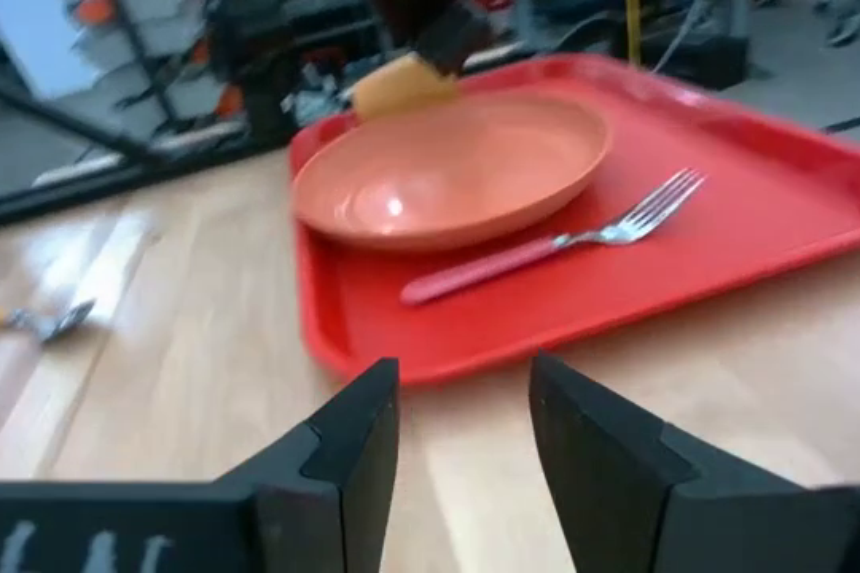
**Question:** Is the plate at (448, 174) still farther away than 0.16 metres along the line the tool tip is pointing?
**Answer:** yes

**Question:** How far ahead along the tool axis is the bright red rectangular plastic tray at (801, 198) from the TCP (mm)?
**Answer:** 221 millimetres or so.

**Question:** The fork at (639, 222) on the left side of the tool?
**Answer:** no

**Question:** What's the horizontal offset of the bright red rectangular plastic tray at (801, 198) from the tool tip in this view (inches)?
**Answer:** I'd say 9.1 inches to the right.

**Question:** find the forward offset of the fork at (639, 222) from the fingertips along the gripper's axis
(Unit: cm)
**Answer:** Around 22.2 centimetres forward.

